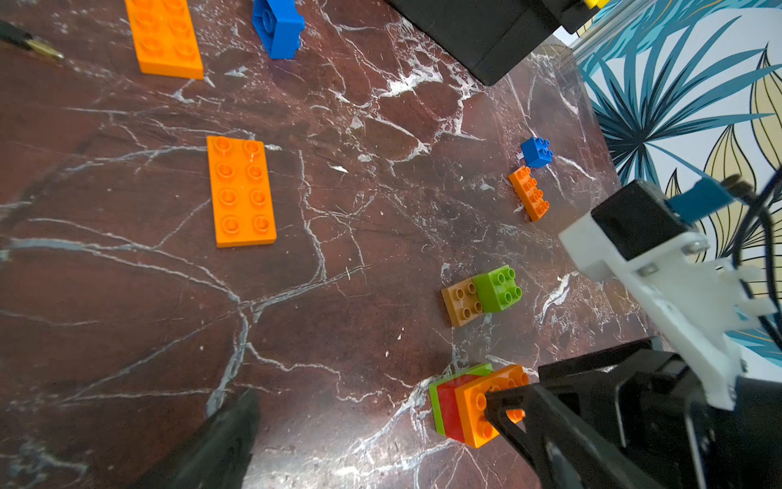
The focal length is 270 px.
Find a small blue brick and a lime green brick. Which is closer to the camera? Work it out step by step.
Small blue brick: pixel (278, 23), depth ≈ 19.1 cm
Lime green brick: pixel (495, 284), depth ≈ 23.5 cm
Comparison: 19.1 < 23.5
Closer to the camera: small blue brick
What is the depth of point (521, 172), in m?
0.343
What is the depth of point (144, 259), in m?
0.142
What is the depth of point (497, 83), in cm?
40.8
